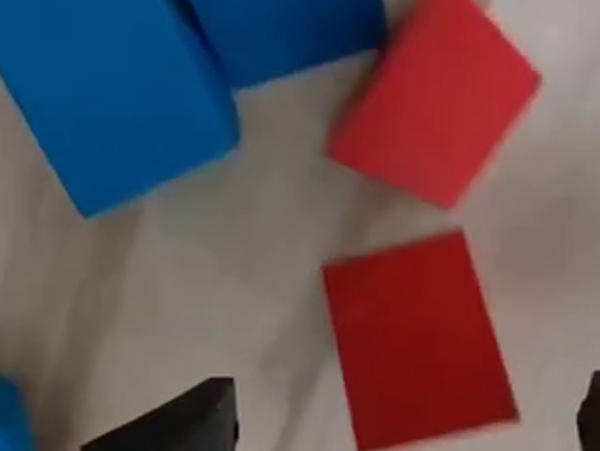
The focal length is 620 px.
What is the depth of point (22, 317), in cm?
13.6
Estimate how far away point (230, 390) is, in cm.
10.5
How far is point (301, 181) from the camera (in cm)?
12.7
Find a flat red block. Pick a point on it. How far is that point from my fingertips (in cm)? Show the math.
Where the fingertips would meet: at (406, 402), depth ≈ 10.9 cm
Flat red block: at (418, 340), depth ≈ 12.1 cm
Forward = object depth − fingertip depth = 12.1 − 10.9 = 1.2 cm
Right of the fingertips ≈ 0.4 cm
Down from the fingertips ≈ -1.0 cm
Total distance = √(forward² + right² + down²) = √(1.2² + 0.4² + (-1.0)²) = 1.6 cm
